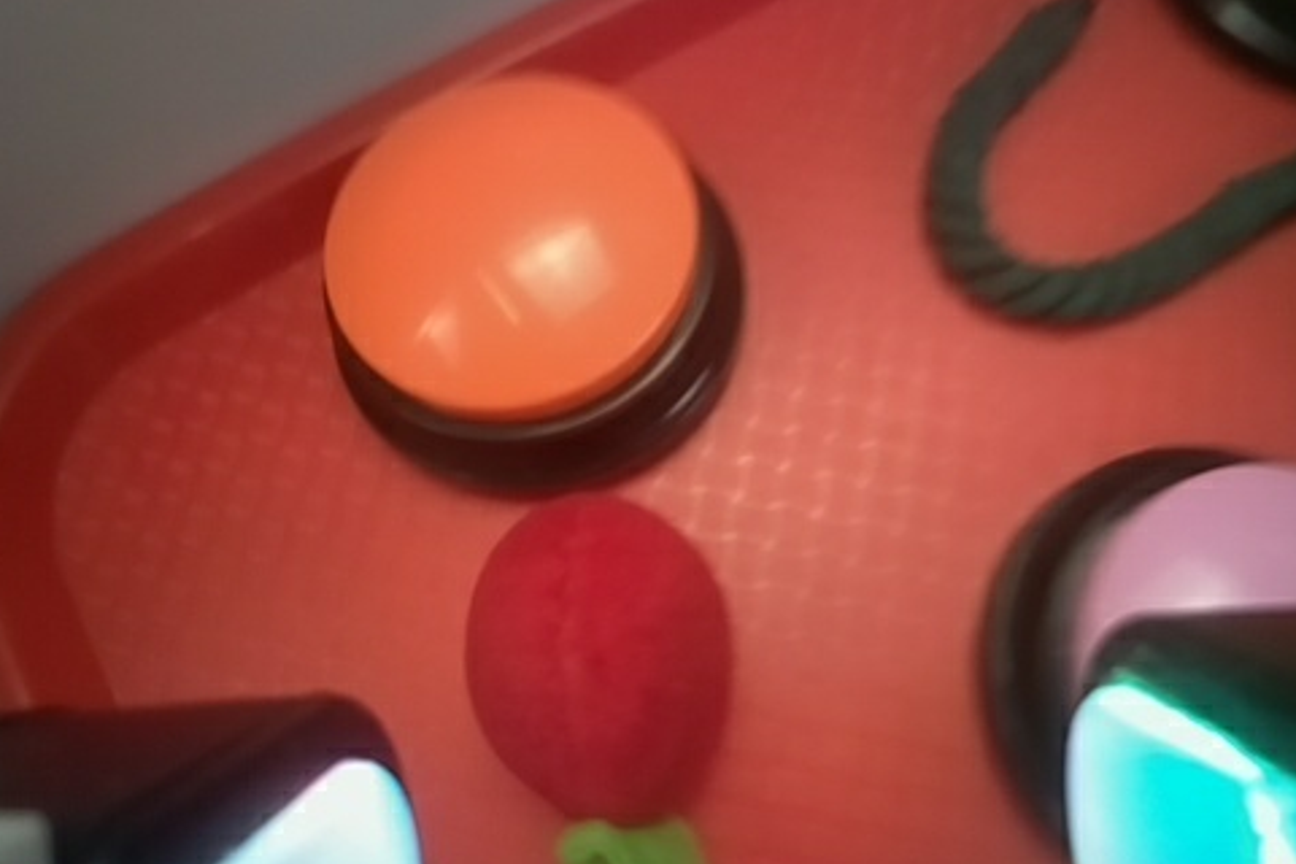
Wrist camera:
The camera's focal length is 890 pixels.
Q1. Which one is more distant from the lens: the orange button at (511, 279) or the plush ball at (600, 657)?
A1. The orange button.

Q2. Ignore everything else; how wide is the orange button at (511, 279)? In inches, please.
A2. 2.7 inches

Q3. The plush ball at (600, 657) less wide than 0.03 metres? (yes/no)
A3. no

